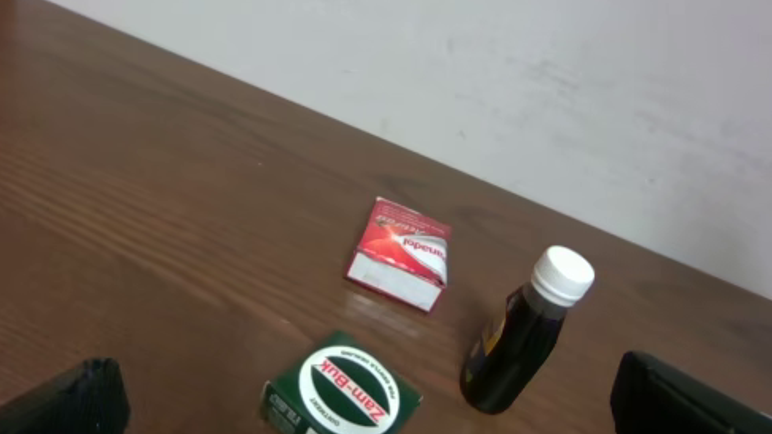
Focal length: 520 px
<question>What move do the gripper fingers need, in their own frame, to reach the green Zam-Buk box at (341, 404)?</question>
<answer>Left by 0.8 centimetres, then down by 13.4 centimetres, then forward by 11.5 centimetres.</answer>
<question>Which is closer to the hand's fingertips, the red box at (401, 255) or the dark bottle at (514, 347)?</question>
<answer>The dark bottle.</answer>
<question>What's the left-right separation from the fingertips to the white cap at (563, 271)?</question>
<answer>Right by 11.1 centimetres.</answer>
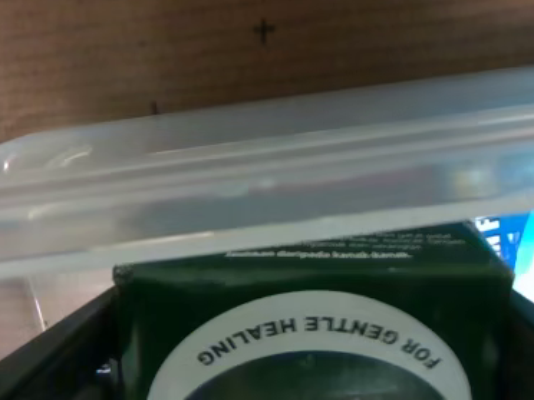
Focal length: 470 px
<question>What's the left-right separation from the fingertips to the green Zam-Buk box at (353, 318)?</question>
<answer>Right by 1.0 centimetres.</answer>
